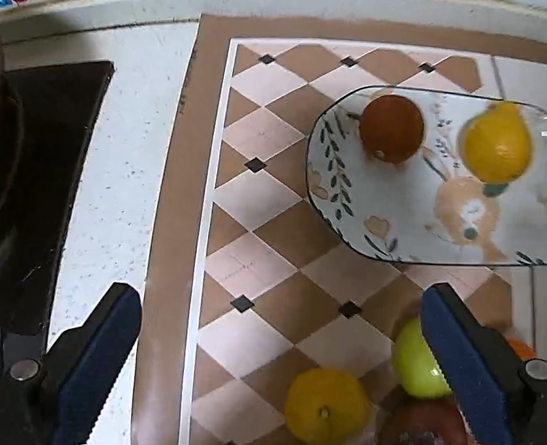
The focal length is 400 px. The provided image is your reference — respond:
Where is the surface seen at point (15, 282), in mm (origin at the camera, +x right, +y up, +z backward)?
(-248, -65, -328)

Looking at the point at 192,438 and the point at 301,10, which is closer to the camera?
the point at 192,438

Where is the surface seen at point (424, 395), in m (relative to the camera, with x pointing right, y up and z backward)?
(0.105, -0.126, -0.253)

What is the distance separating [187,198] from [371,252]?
6.48 inches

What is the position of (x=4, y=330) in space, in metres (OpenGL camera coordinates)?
(-0.258, -0.112, -0.314)

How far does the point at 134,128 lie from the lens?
0.374m

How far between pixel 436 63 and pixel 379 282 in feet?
0.788

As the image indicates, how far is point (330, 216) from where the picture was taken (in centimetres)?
30.8

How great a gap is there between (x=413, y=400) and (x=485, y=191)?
0.191 m

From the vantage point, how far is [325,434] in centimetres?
24.4

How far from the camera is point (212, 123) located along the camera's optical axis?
1.208 ft

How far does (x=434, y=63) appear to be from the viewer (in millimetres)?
375

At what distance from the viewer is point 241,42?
0.397 m

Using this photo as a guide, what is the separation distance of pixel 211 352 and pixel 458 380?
0.814 ft

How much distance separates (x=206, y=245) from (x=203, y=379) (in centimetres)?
11.2

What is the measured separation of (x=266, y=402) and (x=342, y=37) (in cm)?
36.2

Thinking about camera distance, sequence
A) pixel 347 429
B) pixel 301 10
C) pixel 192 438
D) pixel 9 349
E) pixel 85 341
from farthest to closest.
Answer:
pixel 301 10, pixel 9 349, pixel 192 438, pixel 347 429, pixel 85 341

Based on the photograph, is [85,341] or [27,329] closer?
[85,341]

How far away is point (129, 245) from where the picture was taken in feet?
1.109

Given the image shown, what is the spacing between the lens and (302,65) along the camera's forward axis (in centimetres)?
38.2

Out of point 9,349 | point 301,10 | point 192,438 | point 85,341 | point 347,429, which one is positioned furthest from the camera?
point 301,10

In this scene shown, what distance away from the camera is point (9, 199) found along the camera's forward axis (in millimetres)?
347

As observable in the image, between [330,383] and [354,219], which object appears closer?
[330,383]
